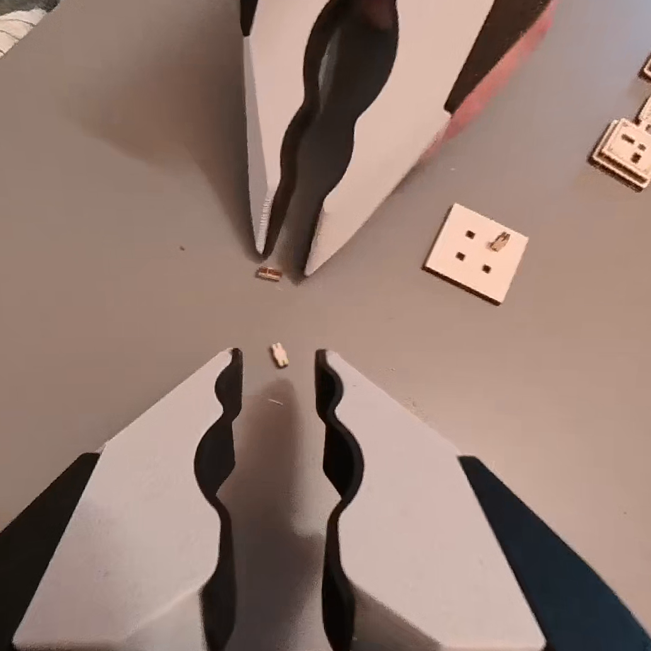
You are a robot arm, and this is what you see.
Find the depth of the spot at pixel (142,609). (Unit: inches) Its depth is about 2 inches.
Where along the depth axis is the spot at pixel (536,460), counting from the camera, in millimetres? Maybe 179 millimetres.
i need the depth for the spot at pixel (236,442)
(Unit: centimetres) Roughly 16 centimetres.
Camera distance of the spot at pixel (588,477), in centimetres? The spot at pixel (588,477) sits about 18 centimetres away.
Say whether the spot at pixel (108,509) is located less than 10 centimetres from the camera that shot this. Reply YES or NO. YES
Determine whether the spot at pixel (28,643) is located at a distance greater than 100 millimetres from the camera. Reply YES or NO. NO
